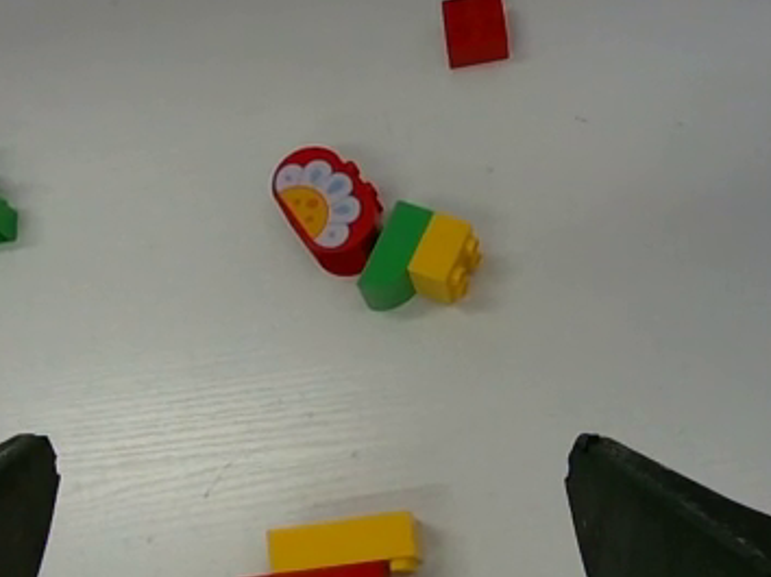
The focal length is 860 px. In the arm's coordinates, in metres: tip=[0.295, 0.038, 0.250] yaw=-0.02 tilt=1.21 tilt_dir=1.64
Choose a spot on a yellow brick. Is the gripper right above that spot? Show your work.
Yellow brick: at (369, 538)
Spot straight below the gripper: (448, 567)
Gap right in the image: about -0.029 m
Gap up in the image: about 0.010 m
Image right, in the arm's axes = (cos(yaw), sin(yaw)) = (cos(-0.02), sin(-0.02)) = (1.000, -0.020)
Image up, in the arm's axes = (-sin(yaw), cos(yaw)) = (0.020, 1.000)
Move = gap right * image right + gap up * image up = -0.029 * (1.000, -0.020) + 0.010 * (0.020, 1.000) = (-0.029, 0.011) m
New position = tip + move = (0.295, 0.038) + (-0.029, 0.011) = (0.266, 0.049) m
Length of the move = sqrt((-0.029)^2 + 0.011^2) = 0.031 m
Lined up (within 0.02 m)? 0.031 >= 0.02, so no
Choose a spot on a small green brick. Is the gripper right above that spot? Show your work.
Small green brick: at (384, 284)
Spot straight below the gripper: (448, 567)
Gap right in the image: about -0.021 m
Gap up in the image: about 0.127 m
Image right, in the arm's axes = (cos(yaw), sin(yaw)) = (cos(-0.02), sin(-0.02)) = (1.000, -0.020)
Image up, in the arm's axes = (-sin(yaw), cos(yaw)) = (0.020, 1.000)
Move = gap right * image right + gap up * image up = -0.021 * (1.000, -0.020) + 0.127 * (0.020, 1.000) = (-0.018, 0.127) m
New position = tip + move = (0.295, 0.038) + (-0.018, 0.127) = (0.277, 0.165) m
Length of the move = sqrt((-0.018)^2 + 0.127^2) = 0.128 m
Lined up (within 0.02 m)? 0.128 >= 0.02, so no
